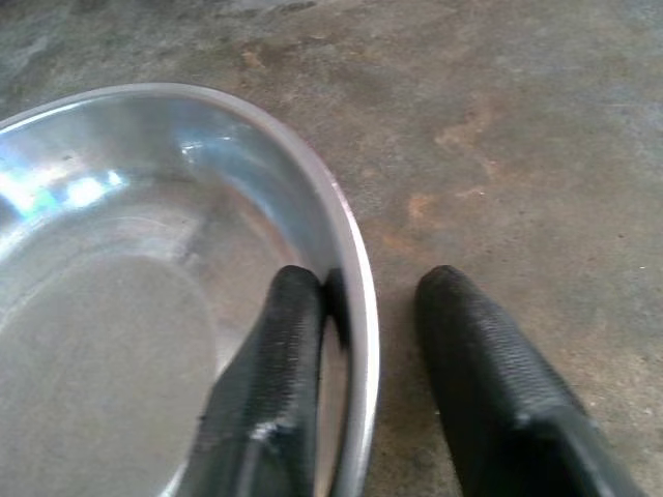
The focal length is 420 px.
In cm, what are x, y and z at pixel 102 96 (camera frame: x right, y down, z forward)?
(-7.8, -4.9, 14.0)

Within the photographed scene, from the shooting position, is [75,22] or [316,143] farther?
[75,22]

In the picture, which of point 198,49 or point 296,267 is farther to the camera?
point 198,49

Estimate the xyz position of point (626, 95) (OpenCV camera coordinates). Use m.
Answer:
(0.090, -0.046, 0.130)

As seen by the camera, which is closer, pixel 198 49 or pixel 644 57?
pixel 644 57

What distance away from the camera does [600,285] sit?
10.3cm

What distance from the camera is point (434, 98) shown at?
147mm

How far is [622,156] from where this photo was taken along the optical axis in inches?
4.72

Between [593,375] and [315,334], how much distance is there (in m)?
0.063

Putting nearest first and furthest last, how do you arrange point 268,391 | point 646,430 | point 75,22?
1. point 268,391
2. point 646,430
3. point 75,22

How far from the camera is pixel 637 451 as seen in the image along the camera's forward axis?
0.084 m

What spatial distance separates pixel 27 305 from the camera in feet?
0.464

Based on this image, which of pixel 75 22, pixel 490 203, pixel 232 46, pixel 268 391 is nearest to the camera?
pixel 268 391

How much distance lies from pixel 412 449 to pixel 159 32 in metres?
0.223

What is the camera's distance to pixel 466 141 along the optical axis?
134 mm

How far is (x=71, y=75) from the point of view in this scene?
21.0 cm

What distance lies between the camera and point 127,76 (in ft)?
0.648

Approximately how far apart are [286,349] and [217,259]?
73 millimetres

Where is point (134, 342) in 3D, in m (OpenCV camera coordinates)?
(-0.060, 0.029, 0.124)

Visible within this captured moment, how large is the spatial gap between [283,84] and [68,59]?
13.3 centimetres

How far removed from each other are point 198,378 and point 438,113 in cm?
11.2

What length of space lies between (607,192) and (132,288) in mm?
145

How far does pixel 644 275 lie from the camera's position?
0.334 feet
